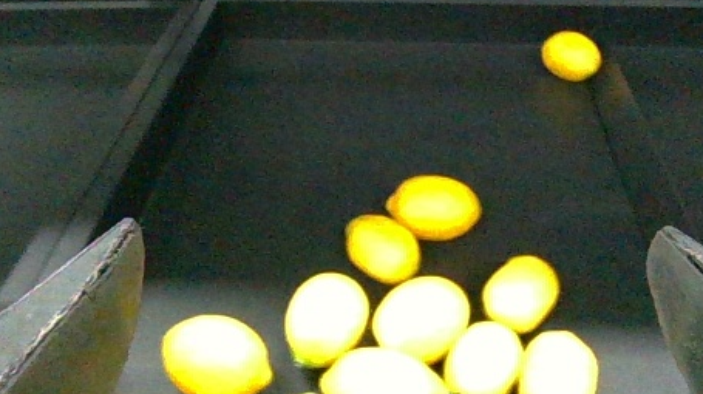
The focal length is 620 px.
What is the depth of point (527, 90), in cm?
85.3
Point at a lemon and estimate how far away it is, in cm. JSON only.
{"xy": [212, 371], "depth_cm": 45.2}
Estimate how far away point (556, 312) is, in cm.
53.8
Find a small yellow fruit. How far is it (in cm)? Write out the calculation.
Location: (383, 247)
Edges: (346, 249), (419, 249)
Apparent size = 419 - 346 = 73 px
Physical size ≈ 6.9 cm
Depth = focal length · physical size / apparent size = 620 · 6.9 / 73 = 58.6 cm
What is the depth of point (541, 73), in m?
0.891
